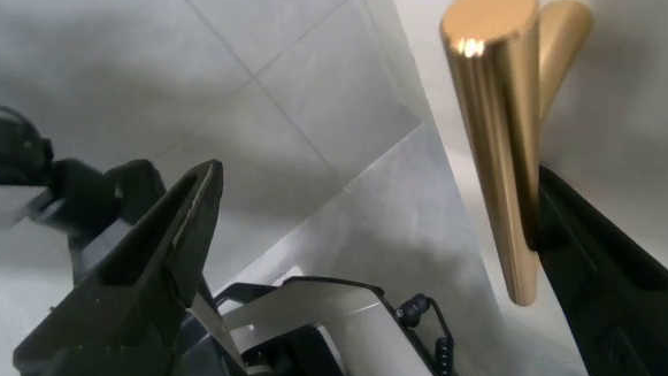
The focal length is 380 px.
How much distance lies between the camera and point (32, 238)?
0.657 m

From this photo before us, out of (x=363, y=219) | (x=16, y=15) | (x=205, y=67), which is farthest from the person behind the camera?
(x=363, y=219)

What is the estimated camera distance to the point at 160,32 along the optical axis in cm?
52.7

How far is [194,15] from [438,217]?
22.26 inches

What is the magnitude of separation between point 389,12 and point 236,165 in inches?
15.85

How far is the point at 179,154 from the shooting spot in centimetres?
68.8

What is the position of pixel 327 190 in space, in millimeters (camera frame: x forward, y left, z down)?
(913, 17, 5)

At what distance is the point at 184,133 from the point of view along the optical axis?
66.0 cm

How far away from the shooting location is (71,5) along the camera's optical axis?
1.528 feet

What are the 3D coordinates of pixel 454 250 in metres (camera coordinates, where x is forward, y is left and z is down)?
(0.727, -0.234, 0.120)

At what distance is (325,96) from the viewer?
0.717m

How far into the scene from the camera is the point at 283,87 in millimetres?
669

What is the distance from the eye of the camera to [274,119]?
0.709 m

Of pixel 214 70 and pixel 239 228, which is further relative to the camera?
pixel 239 228

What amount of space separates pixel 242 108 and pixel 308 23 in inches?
7.34

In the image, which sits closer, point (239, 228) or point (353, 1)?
point (353, 1)

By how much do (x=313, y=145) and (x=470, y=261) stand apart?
0.389 metres

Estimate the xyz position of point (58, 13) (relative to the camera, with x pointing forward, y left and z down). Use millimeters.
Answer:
(468, 344, -218)

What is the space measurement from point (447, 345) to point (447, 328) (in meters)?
0.035

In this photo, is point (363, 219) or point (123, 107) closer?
point (123, 107)

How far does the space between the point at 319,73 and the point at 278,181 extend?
0.879 ft

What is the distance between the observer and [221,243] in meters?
0.907

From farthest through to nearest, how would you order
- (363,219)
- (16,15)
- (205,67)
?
1. (363,219)
2. (205,67)
3. (16,15)
